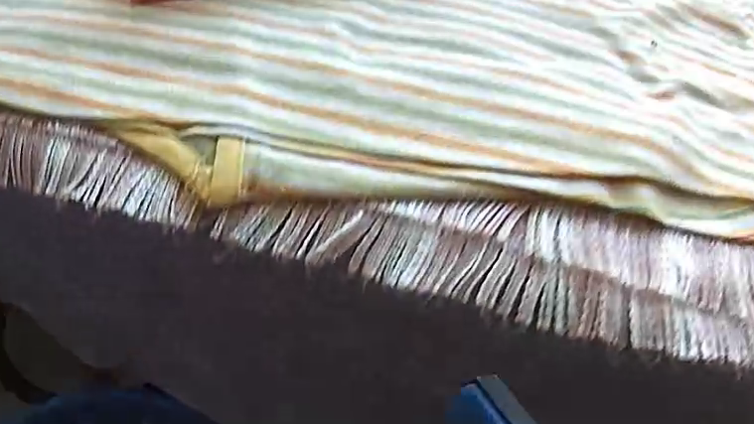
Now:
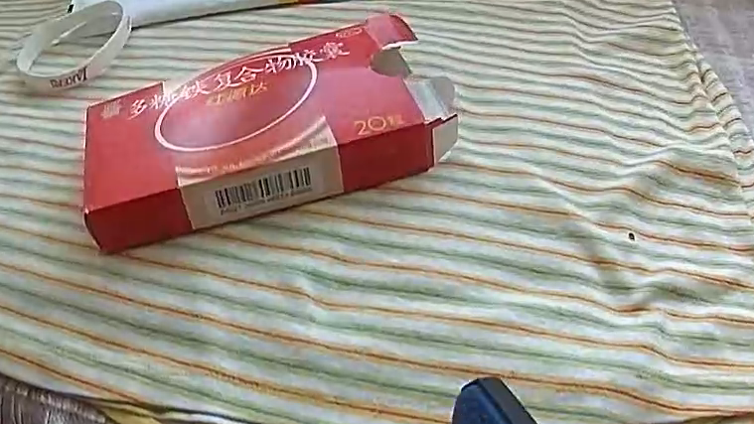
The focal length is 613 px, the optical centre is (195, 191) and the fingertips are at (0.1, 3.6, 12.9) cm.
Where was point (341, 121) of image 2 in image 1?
out of view
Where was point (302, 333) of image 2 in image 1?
[337, 65]
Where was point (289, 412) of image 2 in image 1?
[322, 130]
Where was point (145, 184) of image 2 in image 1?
out of view
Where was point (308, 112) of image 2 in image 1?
out of view
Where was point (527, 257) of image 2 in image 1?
[556, 39]
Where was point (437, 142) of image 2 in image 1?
out of view
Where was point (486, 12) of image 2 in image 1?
out of view
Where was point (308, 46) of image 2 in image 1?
out of view
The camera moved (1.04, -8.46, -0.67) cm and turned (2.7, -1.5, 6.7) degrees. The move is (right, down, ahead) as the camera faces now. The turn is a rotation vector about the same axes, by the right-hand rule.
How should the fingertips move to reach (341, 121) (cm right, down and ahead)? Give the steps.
Same point in image 1: out of view, so can't triangulate
Estimated depth ≈ 22.9 cm
Right of the camera ≈ 5.6 cm
Down from the camera ≈ -2.7 cm
From the fingertips = (right, down, depth) − fingertips = (5.6, -2.7, 22.9) − (0.1, 3.6, 12.9) = (5.5, -6.3, 10.0) cm
Would the fingertips close on that exact spot? no
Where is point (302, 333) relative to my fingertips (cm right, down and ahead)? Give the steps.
Same point in image 1: (337, 65)
Lens distortion: small
With the camera's turn undone = (337, 65) rotated by (-2.7, 1.5, -6.7) degrees = (339, 78)
Parallax in y = 78 − 333 = -255 px
Pixels from centre = 78 − 191 = -113 px
Depth = (focal length × move down − pixels from centre × move ahead) ÷ parallax = (613 × (-8.46) − (-113) × (-0.67)) ÷ (-255) = (-5185.98 − 75.71) ÷ (-255) = -5261.69 ÷ (-255) = 20.6 cm
Right of the camera = (x − centre x) × depth ÷ focal length = (302 − 195) × 20.6 ÷ 613 = 3.6 cm
Down from the camera = (y − centre y) × depth ÷ focal length = (333 − 191) × 20.6 ÷ 613 = 4.8 cm
From the fingertips = (right, down, depth) − fingertips = (3.6, 4.8, 20.6) − (0.1, 3.6, 12.9) = (3.5, 1.2, 7.7) cm
Would the fingertips close on that exact spot? no
